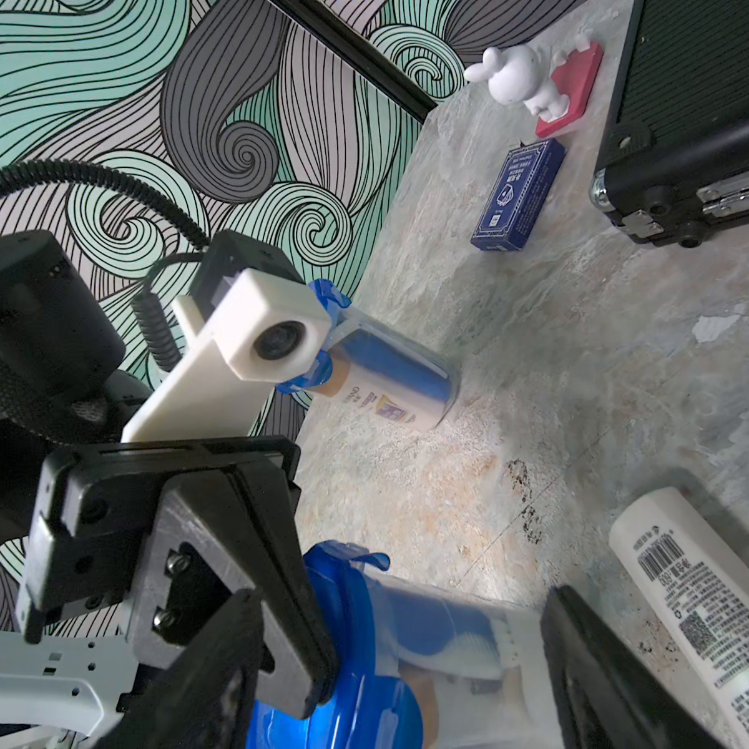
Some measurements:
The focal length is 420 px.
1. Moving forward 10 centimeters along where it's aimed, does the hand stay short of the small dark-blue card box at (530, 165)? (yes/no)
yes
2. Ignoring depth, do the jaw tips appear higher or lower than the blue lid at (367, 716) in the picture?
higher
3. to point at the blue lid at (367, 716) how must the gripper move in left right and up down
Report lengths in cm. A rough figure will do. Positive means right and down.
-1, 5
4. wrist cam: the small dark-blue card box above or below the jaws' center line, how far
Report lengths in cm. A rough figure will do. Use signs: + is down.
-7
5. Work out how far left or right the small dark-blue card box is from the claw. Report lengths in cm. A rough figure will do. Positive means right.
12
